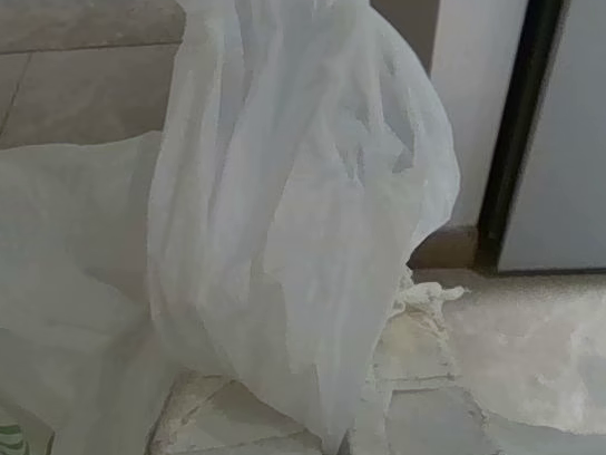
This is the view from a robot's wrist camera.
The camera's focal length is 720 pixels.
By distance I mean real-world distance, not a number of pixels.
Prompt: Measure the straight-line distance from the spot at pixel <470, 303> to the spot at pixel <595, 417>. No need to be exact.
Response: About 212 mm

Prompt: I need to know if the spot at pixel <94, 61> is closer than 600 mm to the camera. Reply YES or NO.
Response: NO

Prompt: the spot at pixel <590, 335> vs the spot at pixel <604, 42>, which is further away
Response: The spot at pixel <590, 335>

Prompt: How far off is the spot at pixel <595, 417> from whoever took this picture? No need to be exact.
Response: About 914 mm

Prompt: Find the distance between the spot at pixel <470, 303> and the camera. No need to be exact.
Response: About 1034 mm

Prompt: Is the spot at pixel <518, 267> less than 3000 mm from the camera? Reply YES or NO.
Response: YES

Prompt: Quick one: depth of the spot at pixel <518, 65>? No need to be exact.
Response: About 851 mm

